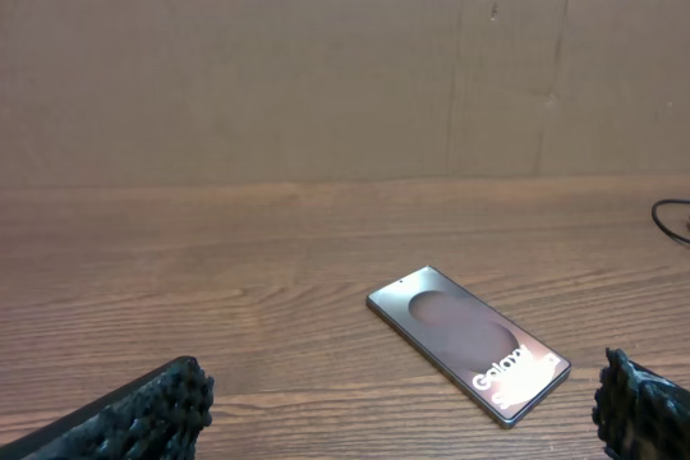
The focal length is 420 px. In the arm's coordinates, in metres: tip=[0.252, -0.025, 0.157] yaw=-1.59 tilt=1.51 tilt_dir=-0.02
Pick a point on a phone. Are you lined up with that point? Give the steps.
Phone: at (496, 362)
Spot straight below the gripper: below the picture
Offset right in the picture ~ 0.076 m
Offset up in the picture ~ 0.157 m
Picture right, in the arm's axes = (cos(yaw), sin(yaw)) = (cos(-1.59), sin(-1.59)) = (-0.019, -1.000)
Picture up, in the arm's axes = (-sin(yaw), cos(yaw)) = (1.000, -0.019)
Move = offset right * picture right + offset up * picture up = 0.076 * (-0.019, -1.000) + 0.157 * (1.000, -0.019) = (0.156, -0.079) m
Target = tip + move = (0.252, -0.025) + (0.156, -0.079) = (0.408, -0.104) m
Distance to move = sqrt(0.156**2 + (-0.079)**2) = 0.175 m
Lined up (within 0.02 m)? 0.175 >= 0.02, so no
